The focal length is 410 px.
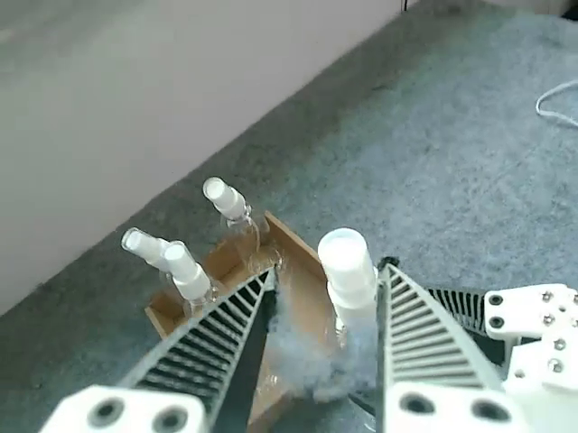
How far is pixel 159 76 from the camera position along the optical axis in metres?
0.45

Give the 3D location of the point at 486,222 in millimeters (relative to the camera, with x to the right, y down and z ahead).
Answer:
(195, 6, 403)

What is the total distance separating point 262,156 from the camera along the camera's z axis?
53.2cm

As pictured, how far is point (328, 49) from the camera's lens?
59.7 centimetres

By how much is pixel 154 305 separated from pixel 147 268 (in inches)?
3.36

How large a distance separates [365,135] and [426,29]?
0.765 feet

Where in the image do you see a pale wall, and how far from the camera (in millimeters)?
(108,99), 431 millimeters

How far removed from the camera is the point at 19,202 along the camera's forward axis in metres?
0.43

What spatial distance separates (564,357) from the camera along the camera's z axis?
0.13 m

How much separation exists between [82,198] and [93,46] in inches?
6.63

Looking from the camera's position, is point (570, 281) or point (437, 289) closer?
point (437, 289)

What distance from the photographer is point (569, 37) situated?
20.89 inches

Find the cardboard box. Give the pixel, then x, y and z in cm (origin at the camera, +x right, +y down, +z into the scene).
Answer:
(302, 253), at (1.4, 3.6, 39.7)

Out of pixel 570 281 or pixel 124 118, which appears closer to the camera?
pixel 570 281

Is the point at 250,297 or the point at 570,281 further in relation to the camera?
the point at 570,281

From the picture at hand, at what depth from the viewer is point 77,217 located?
0.47 metres

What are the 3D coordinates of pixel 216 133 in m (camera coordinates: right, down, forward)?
(-0.096, -0.110, 0.542)

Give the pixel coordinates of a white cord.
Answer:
(540, 101)

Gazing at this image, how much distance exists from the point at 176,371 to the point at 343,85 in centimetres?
54.7

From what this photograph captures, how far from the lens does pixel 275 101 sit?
22.87 inches
